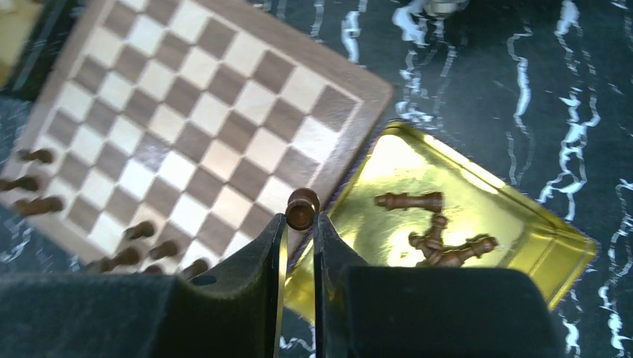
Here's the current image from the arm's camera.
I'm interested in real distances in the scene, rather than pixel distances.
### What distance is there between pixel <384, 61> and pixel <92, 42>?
27.2 centimeters or so.

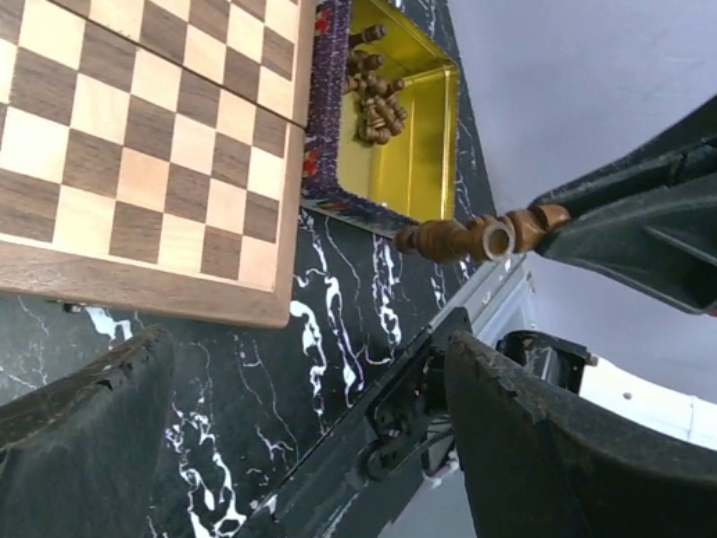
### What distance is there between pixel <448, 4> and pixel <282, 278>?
45.1 centimeters or so.

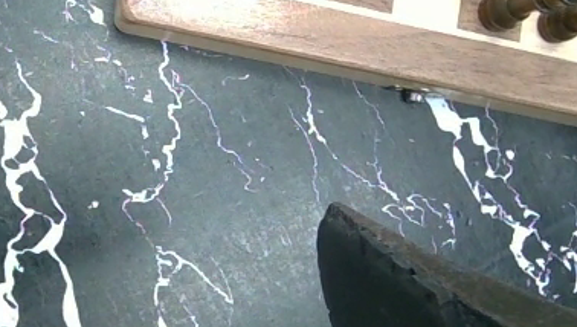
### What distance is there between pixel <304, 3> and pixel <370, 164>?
8.2 centimeters or so.

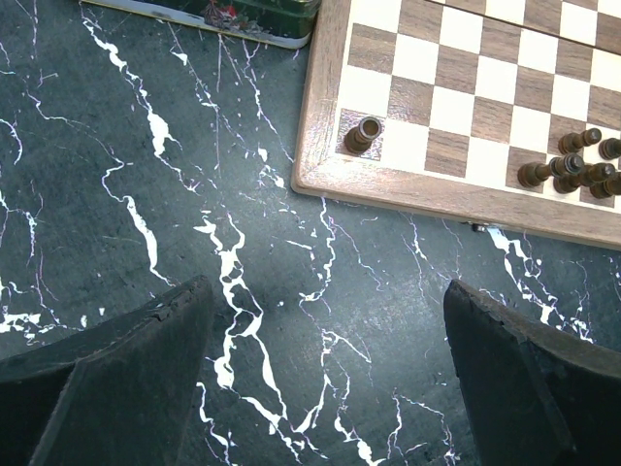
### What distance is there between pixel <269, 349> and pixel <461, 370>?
17.5 centimeters or so.

